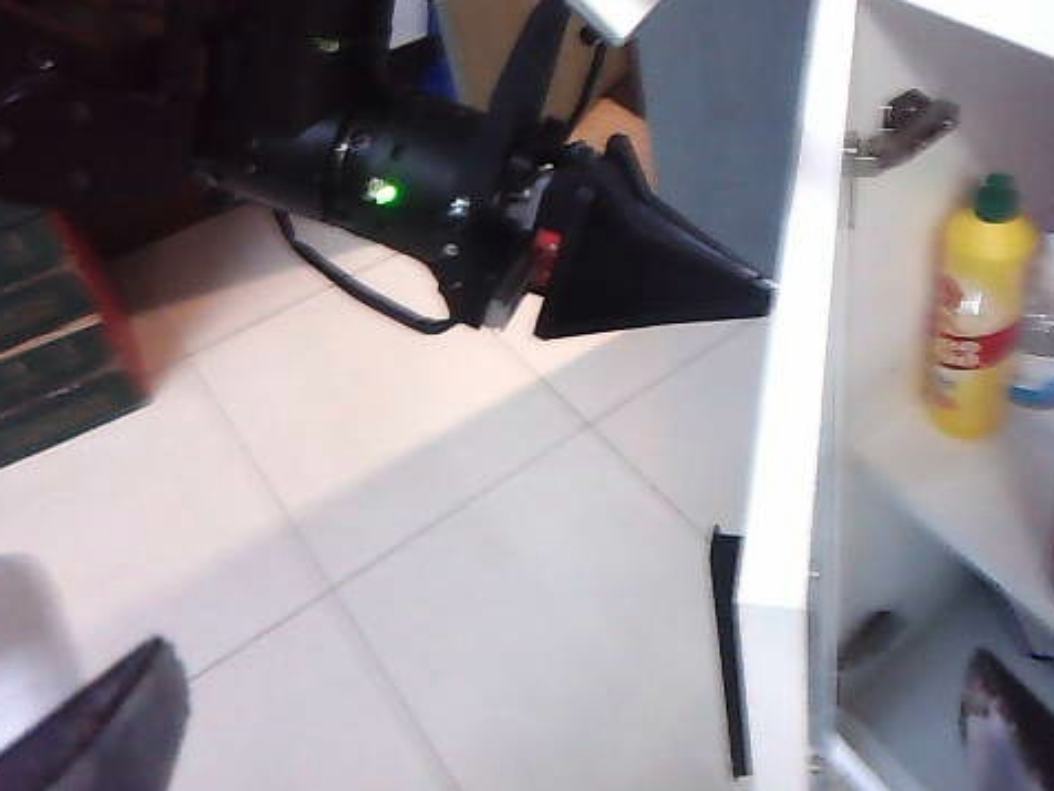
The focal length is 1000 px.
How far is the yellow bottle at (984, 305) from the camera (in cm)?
68.6
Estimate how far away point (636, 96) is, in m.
2.239
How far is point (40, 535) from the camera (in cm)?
140.9
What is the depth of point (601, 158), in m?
0.346
